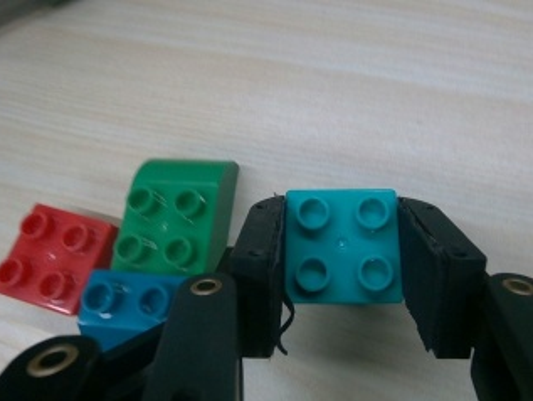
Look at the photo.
<question>The teal toy block seen at (342, 270) is fixed in place; which horizontal direction should the green block seen at (170, 241) be shifted to reach it?</question>
<answer>right</answer>
<question>The teal toy block seen at (342, 270): which way does the blue brick seen at (126, 299) have to move to get there, right or left?</question>
<answer>right</answer>
<question>Considering only width, is the green block seen at (170, 241) too wide to pass between fingers opened to 80 mm?</question>
<answer>nope</answer>
